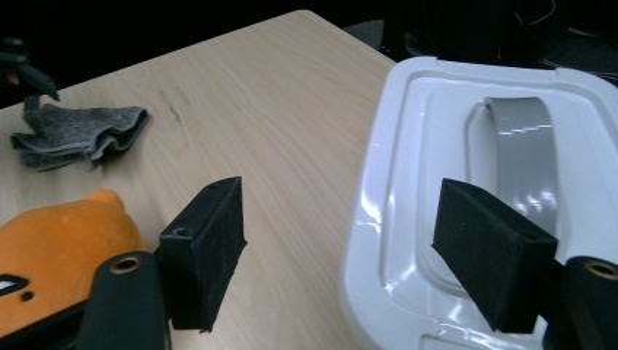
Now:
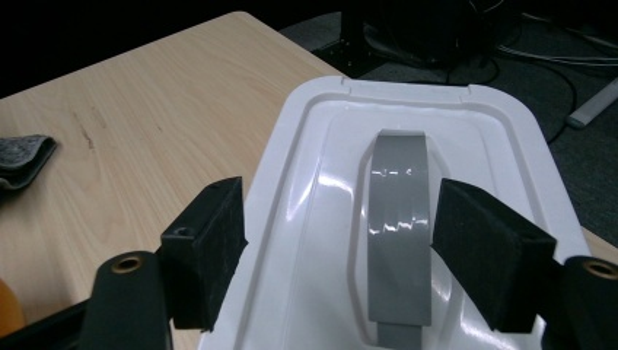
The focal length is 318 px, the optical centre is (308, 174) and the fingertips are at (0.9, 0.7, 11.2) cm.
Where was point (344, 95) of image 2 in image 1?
[440, 72]
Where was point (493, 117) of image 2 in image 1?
[583, 96]
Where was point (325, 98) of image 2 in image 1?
[422, 75]
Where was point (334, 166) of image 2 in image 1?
[438, 134]
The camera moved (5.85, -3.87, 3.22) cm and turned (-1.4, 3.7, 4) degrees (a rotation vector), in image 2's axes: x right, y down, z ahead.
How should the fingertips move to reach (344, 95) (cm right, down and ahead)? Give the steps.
Same point in image 1: (440, 72)
Lens distortion: small
Corrected for the turn = (440, 72) rotated by (1.4, -3.7, -4) degrees = (410, 58)
Parallax in x = 410 − 344 = 66 px
Pixels from centre = 410 − 308 = 102 px
Depth = (focal length × move right − pixels from centre × move ahead) ÷ parallax = (318 × 5.85 − 102 × 3.22) ÷ 66 = (1860.3 − 328.44) ÷ 66 = 1531.86 ÷ 66 = 23.2 cm
Right of the camera = (x − centre x) × depth ÷ focal length = (344 − 308) × 23.2 ÷ 318 = 2.6 cm
Down from the camera = (y − centre y) × depth ÷ focal length = (95 − 174) × 23.2 ÷ 318 = -5.8 cm
From the fingertips = (right, down, depth) − fingertips = (2.6, -5.8, 23.2) − (0.9, 0.7, 11.2) = (1.7, -6.5, 12.0) cm
Is that point where the fingertips would close? no
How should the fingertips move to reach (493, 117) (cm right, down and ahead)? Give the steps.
Same point in image 1: (583, 96)
Lens distortion: small
Corrected for the turn = (583, 96) rotated by (1.4, -3.7, -4) degrees = (545, 74)
Parallax in x = 545 − 493 = 52 px
Pixels from centre = 545 − 308 = 237 px
Depth = (focal length × move right − pixels from centre × move ahead) ÷ parallax = (318 × 5.85 − 237 × 3.22) ÷ 52 = (1860.3 − 763.14) ÷ 52 = 1097.16 ÷ 52 = 21.1 cm
Right of the camera = (x − centre x) × depth ÷ focal length = (493 − 308) × 21.1 ÷ 318 = 12.3 cm
Down from the camera = (y − centre y) × depth ÷ focal length = (117 − 174) × 21.1 ÷ 318 = -3.8 cm
From the fingertips = (right, down, depth) − fingertips = (12.3, -3.8, 21.1) − (0.9, 0.7, 11.2) = (11.4, -4.5, 9.9) cm
Is that point where the fingertips would close? no
